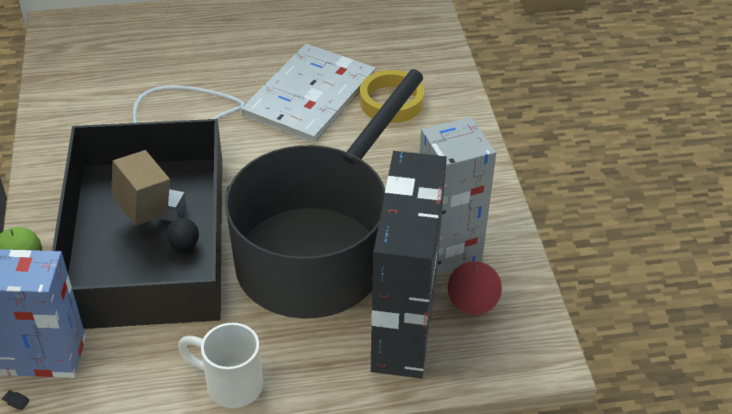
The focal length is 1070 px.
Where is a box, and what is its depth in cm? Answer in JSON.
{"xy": [140, 187], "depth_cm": 135.2}
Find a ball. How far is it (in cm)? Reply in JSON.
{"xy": [182, 234], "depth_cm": 137.9}
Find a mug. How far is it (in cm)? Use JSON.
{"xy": [228, 352], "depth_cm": 126.4}
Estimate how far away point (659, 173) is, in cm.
263.1
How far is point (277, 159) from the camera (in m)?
1.39
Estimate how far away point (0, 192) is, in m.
2.05
